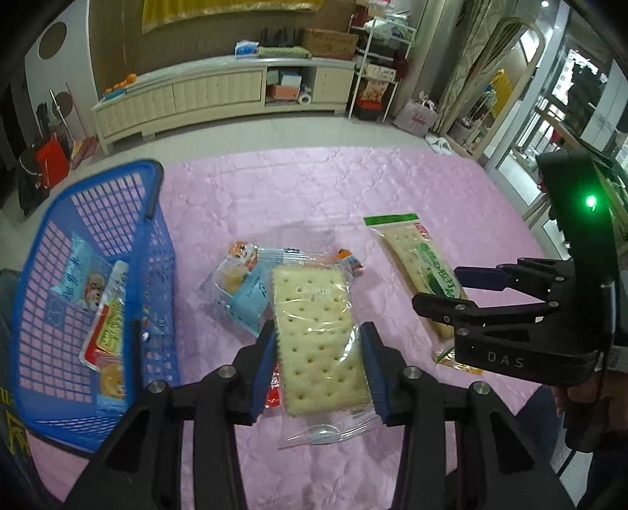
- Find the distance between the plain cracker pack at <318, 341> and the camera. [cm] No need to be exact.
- roughly 12 centimeters
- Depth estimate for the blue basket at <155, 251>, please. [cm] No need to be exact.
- roughly 19 centimeters
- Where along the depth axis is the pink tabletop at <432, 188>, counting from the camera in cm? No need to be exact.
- roughly 43 centimeters
